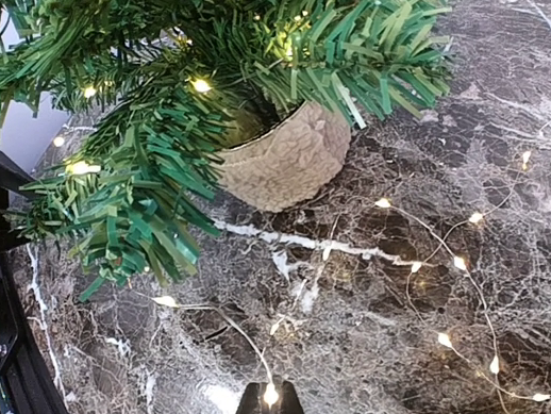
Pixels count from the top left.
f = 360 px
What depth does the camera see the point at x=56, y=117 at?
[A] 0.511 m
[B] 0.294 m
A
In terms of depth, which comes first from the camera: the point at x=546, y=385 or the point at x=277, y=291?
[A] the point at x=546, y=385
[B] the point at x=277, y=291
A
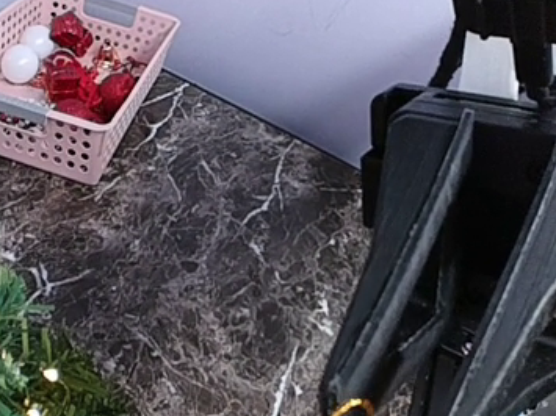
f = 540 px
What depth does the camera see the point at x=312, y=46 at?
[A] 0.191 m
[B] 0.098 m
[C] 0.373 m
[D] 0.730 m
D
In terms of depth, which comes first from the camera: the point at x=168, y=74 or the point at x=494, y=139?
[A] the point at x=168, y=74
[B] the point at x=494, y=139
B
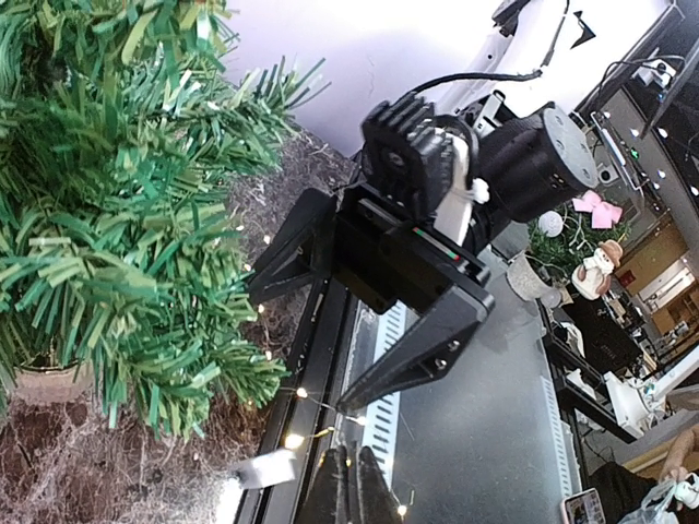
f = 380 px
What depth does the camera see the point at x=320, y=345 at?
[A] 0.078 m
[B] 0.361 m
[C] 0.168 m
[D] 0.774 m
B
In terms of depth, which comes first from the camera: the point at x=559, y=195 or the point at x=359, y=171?
[A] the point at x=359, y=171
[B] the point at x=559, y=195
B
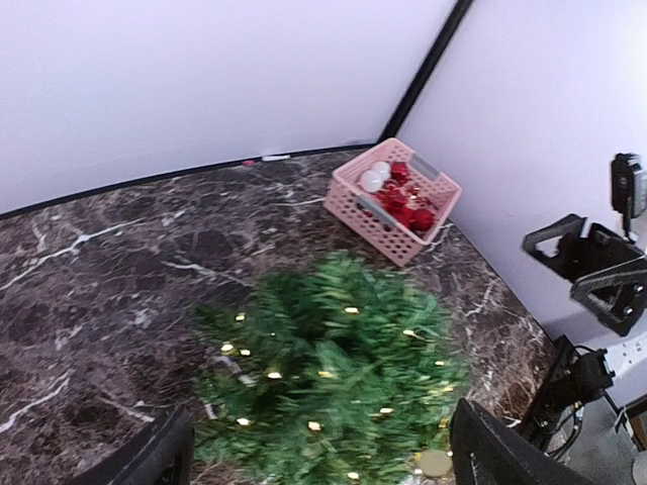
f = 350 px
What depth does the camera see the point at x=52, y=176 at?
[A] 0.229 m
[B] 0.442 m
[C] 0.851 m
[D] 1.639 m
B
In terms of depth, which comes first from the camera: the point at x=166, y=126 or the point at x=146, y=424?
[A] the point at x=146, y=424
[B] the point at x=166, y=126
A
